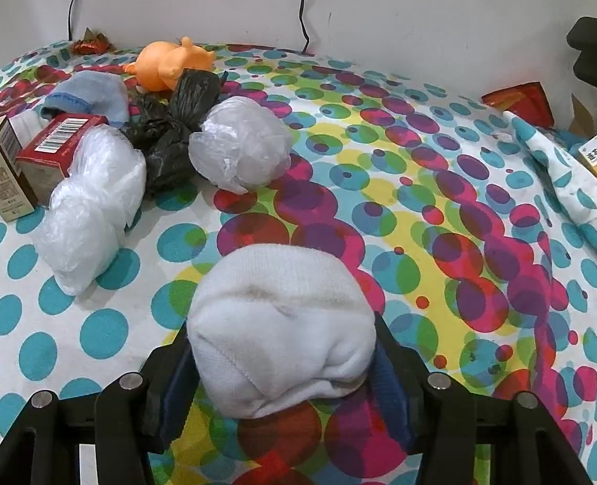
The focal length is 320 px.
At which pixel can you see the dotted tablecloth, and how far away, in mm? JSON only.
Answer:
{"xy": [24, 331], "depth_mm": 109}

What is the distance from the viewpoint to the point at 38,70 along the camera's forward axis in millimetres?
281

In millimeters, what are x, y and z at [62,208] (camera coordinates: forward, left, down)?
(108, 99, -14)

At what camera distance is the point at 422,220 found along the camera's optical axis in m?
0.170

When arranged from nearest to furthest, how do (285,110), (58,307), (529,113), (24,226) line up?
(58,307) < (24,226) < (285,110) < (529,113)

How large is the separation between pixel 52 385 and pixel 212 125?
143 mm

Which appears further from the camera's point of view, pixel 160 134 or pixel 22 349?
pixel 160 134

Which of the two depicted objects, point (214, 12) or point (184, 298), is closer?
point (184, 298)

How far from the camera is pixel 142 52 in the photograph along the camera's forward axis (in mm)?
218

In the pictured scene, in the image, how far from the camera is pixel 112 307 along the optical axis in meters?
0.125

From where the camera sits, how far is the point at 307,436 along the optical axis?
0.101 metres

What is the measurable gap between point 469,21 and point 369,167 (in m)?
0.217

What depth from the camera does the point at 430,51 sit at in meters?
0.271

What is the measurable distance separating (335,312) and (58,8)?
578mm

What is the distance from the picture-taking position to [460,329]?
0.130 m

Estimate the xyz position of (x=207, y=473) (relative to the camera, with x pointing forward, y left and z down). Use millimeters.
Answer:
(89, 31, 82)

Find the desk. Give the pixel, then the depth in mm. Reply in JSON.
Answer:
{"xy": [390, 195], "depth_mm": 181}

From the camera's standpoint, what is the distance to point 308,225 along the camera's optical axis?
16.2 cm

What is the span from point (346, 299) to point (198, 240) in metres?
0.086
